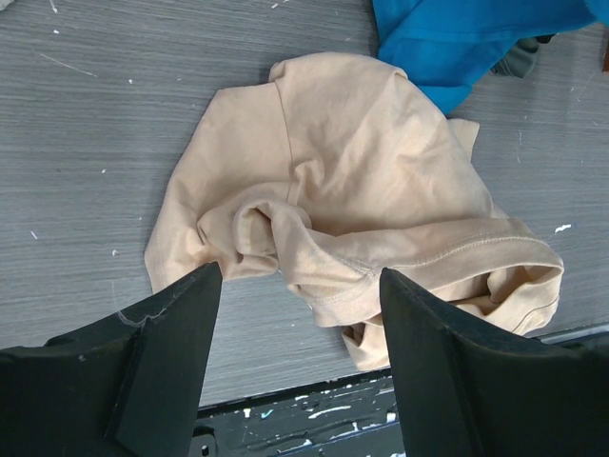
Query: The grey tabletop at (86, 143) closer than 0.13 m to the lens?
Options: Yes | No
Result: No
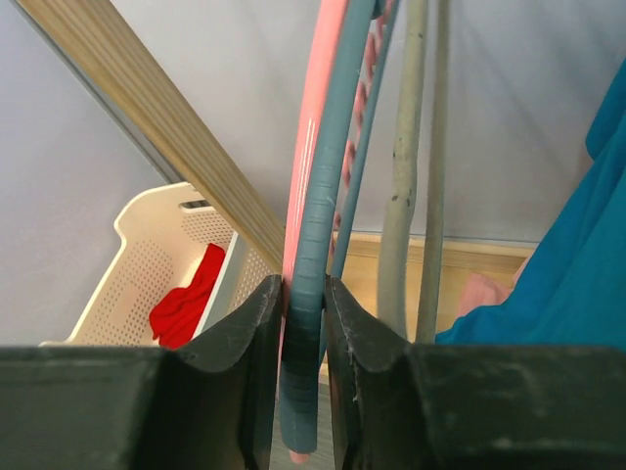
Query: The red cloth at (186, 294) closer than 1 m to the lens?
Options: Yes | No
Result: Yes
